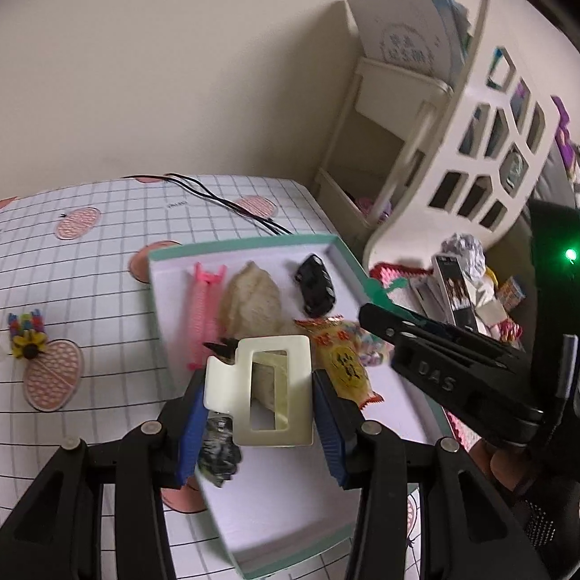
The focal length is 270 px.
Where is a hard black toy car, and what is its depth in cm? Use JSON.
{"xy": [315, 286], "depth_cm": 27.9}
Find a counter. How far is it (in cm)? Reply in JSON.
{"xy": [103, 250], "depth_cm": 28.1}
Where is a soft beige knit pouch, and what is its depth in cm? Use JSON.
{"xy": [255, 299], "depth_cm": 19.7}
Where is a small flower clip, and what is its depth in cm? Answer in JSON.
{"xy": [27, 335], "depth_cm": 16.7}
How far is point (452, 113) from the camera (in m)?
0.18
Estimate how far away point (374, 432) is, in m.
0.07
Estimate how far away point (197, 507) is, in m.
0.16
